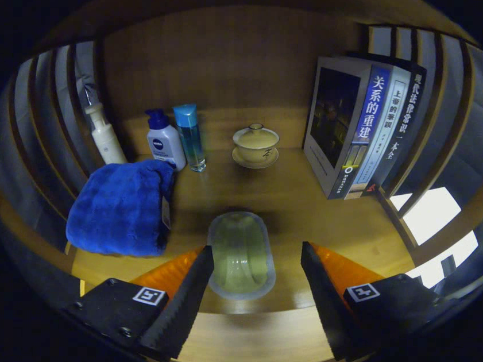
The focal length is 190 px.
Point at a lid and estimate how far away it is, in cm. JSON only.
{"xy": [253, 138], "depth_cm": 30.9}
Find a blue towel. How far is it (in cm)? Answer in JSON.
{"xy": [115, 226], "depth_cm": 16.5}
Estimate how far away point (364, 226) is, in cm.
22.0
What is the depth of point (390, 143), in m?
0.196
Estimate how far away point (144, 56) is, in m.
0.236
